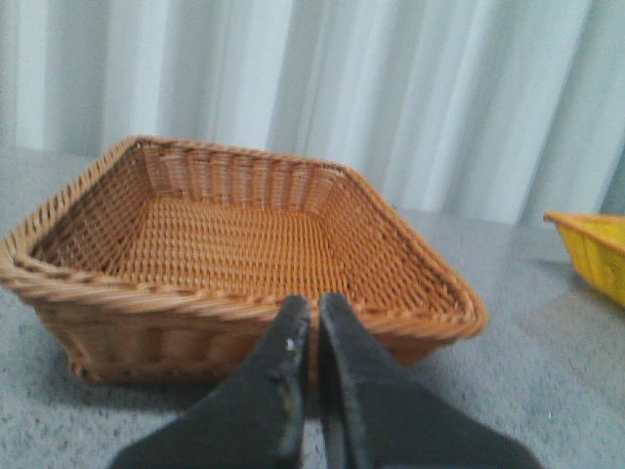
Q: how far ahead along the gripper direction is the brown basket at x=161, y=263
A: roughly 8.5 inches
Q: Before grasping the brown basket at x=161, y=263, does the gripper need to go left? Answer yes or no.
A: yes
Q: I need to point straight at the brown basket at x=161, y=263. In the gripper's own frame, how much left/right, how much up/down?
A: left by 4.1 inches; down by 3.2 inches
